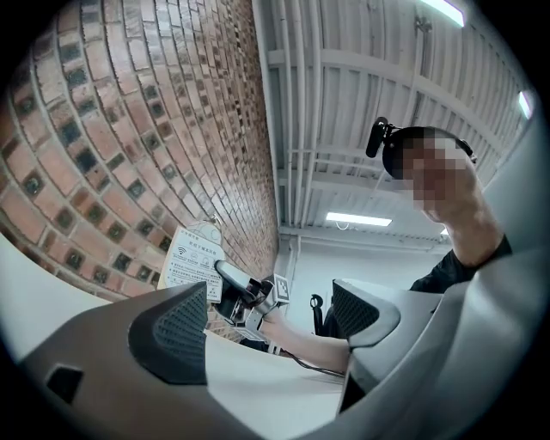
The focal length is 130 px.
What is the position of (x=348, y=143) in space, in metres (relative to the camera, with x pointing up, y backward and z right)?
(1.085, -1.579, 1.137)

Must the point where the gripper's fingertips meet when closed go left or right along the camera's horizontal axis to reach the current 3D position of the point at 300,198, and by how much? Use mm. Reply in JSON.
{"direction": "right", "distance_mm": 499}

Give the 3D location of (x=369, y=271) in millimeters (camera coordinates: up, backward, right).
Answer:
(-1323, -2574, 2420)

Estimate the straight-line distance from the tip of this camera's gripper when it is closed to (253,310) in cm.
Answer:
17.8

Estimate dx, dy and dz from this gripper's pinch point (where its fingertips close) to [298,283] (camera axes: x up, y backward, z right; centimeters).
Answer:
(-141.9, -255.2, 61.1)

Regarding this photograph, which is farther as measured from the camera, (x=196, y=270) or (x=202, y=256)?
(x=202, y=256)

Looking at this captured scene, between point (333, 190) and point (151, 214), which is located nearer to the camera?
point (151, 214)

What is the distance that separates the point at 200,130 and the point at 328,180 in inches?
77.81

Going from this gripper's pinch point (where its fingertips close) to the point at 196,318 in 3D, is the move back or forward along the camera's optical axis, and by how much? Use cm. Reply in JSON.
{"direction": "back", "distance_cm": 5.0}

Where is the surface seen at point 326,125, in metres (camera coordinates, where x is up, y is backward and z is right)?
(1.265, -1.494, 0.779)

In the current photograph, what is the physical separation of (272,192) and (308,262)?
2.022 m

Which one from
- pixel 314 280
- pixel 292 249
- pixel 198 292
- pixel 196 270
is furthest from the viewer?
pixel 292 249

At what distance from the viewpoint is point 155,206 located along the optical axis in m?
0.318

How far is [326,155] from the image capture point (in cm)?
180.7

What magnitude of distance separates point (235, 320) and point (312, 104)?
6.289ft

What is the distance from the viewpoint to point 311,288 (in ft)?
8.405

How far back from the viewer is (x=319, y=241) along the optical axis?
304.2 cm

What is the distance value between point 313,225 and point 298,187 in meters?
1.684

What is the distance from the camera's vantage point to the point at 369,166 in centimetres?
150.1

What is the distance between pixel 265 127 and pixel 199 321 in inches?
58.23

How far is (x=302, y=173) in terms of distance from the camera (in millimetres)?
1848

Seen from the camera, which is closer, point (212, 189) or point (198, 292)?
point (198, 292)

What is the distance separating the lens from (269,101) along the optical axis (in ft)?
3.544

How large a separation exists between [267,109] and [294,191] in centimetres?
126.6

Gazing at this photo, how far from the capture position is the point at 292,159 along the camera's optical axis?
5.498 feet

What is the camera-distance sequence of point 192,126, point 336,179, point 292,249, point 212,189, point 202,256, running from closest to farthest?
point 202,256, point 192,126, point 212,189, point 336,179, point 292,249

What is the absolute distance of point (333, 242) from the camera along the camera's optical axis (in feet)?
9.849
